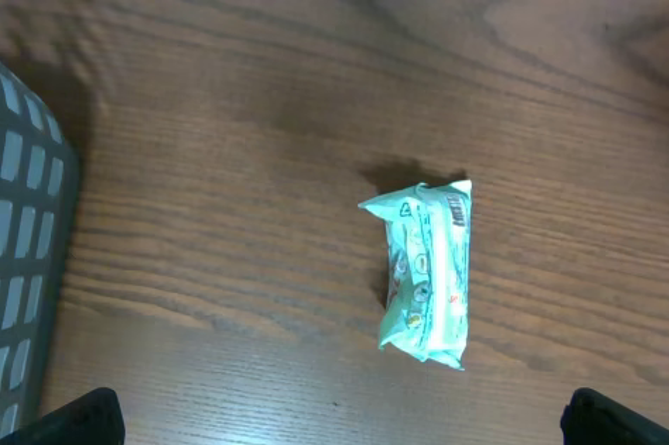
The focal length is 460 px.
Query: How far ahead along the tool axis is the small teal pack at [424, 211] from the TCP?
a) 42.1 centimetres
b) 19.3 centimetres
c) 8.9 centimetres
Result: b
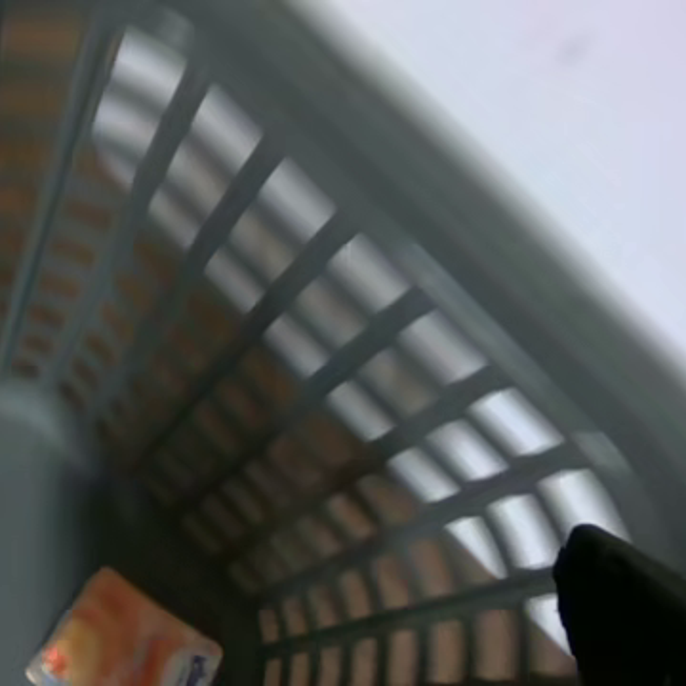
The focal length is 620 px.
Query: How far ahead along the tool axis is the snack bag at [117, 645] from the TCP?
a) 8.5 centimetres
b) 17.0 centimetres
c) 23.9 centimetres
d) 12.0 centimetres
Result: d
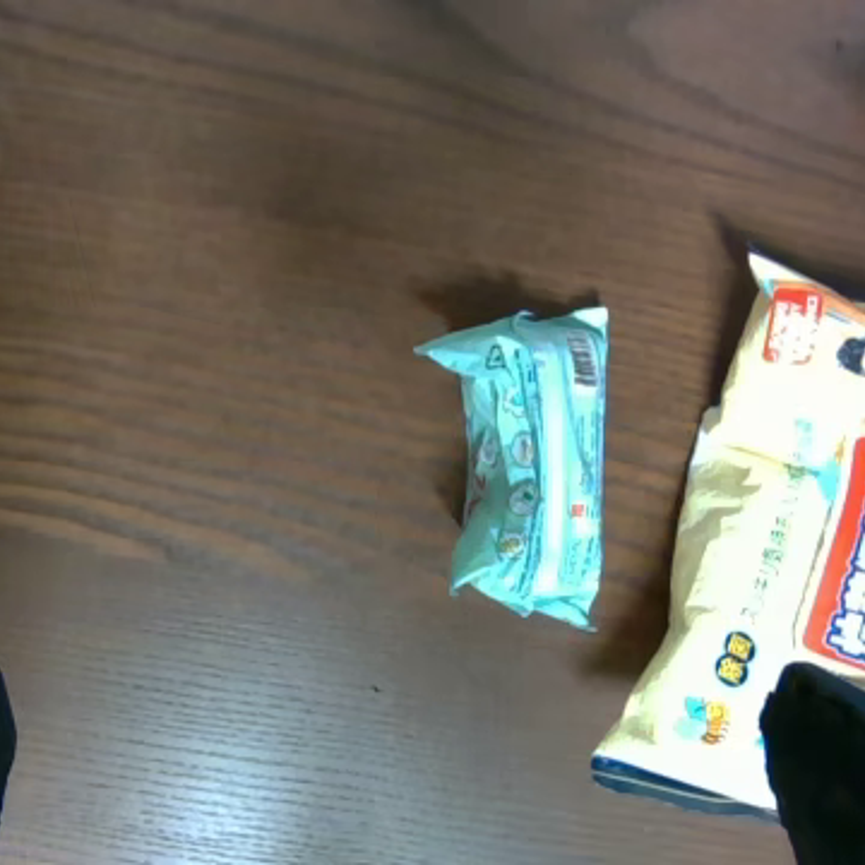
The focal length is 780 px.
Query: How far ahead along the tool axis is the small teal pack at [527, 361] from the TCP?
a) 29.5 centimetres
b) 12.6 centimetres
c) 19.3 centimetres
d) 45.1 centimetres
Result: c
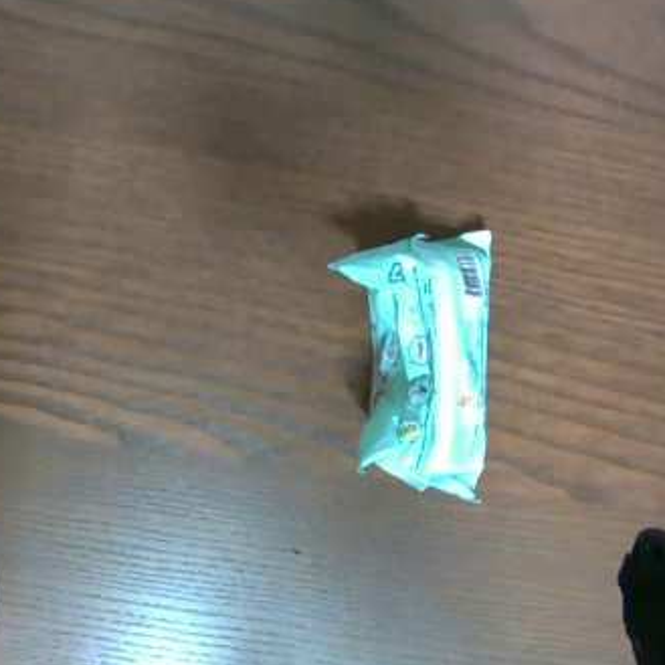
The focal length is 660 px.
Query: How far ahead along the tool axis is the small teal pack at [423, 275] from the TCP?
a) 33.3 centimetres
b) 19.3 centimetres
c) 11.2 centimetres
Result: b
